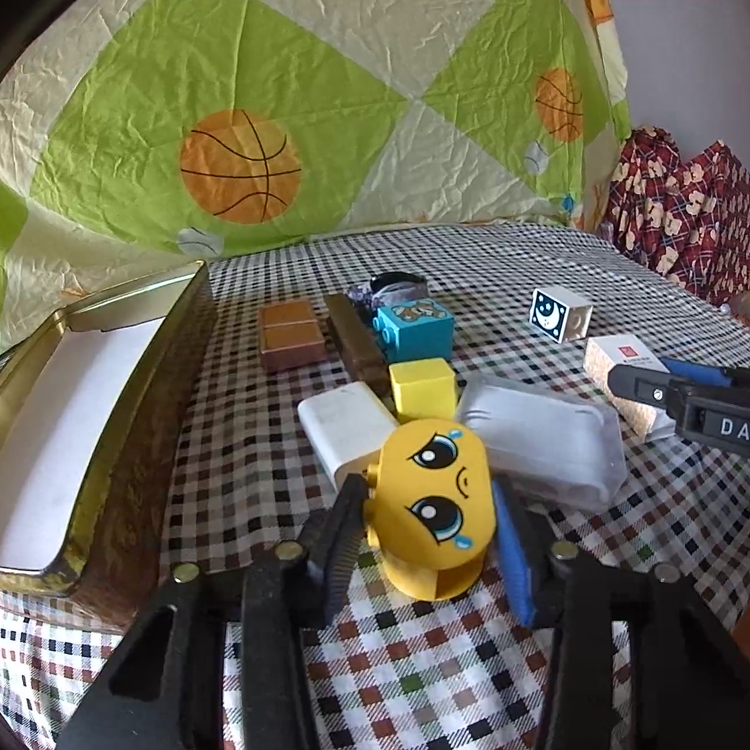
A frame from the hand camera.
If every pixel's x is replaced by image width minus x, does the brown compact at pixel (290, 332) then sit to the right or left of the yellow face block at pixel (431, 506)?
Right
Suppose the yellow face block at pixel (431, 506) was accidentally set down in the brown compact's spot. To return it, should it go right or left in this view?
Right
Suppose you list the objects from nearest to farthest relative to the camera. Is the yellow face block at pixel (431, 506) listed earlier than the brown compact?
Yes
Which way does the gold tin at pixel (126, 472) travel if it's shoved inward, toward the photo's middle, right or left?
Right
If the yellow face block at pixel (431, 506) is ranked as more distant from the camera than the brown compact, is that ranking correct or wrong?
Wrong
